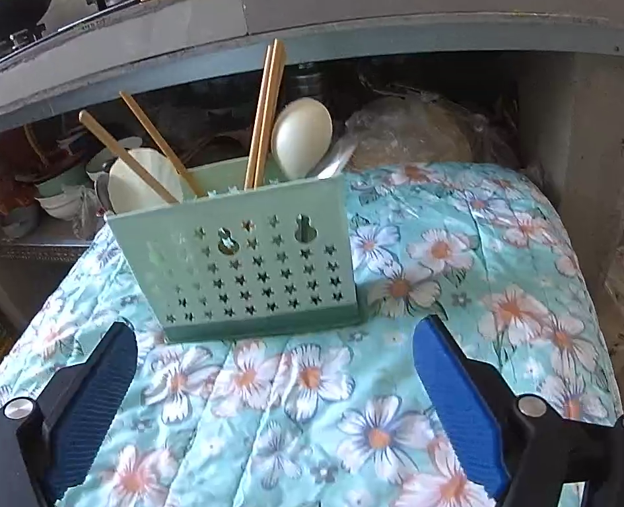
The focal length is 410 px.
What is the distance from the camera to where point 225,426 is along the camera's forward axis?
284mm

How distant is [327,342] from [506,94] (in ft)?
2.149

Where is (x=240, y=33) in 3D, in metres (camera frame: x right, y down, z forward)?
(-0.072, -0.230, 0.377)

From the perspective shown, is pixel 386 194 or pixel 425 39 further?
pixel 386 194

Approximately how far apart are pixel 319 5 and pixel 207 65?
6.67 inches

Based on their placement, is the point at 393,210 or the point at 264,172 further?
the point at 393,210

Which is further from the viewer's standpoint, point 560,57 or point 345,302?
point 560,57

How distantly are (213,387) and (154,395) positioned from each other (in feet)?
0.182

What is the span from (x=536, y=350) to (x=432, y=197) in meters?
0.243

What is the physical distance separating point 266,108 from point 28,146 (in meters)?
1.091

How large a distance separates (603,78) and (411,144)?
11.79 inches

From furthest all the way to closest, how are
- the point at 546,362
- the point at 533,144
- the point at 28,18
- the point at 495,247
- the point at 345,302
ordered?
the point at 28,18 → the point at 533,144 → the point at 495,247 → the point at 345,302 → the point at 546,362

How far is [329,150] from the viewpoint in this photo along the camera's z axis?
300 millimetres

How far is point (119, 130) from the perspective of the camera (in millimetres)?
1105

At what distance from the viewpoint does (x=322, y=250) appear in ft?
1.009

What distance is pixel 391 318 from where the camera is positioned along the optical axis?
0.335 meters

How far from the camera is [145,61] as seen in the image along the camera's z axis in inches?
16.10

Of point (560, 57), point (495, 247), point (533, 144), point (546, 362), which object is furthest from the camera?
point (533, 144)

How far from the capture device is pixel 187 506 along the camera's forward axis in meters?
0.235

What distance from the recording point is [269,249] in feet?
0.999

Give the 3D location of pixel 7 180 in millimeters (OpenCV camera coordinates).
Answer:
(-871, -195, 915)

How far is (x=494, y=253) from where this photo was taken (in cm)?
36.9

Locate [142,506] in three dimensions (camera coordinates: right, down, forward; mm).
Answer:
(-116, 187, 235)
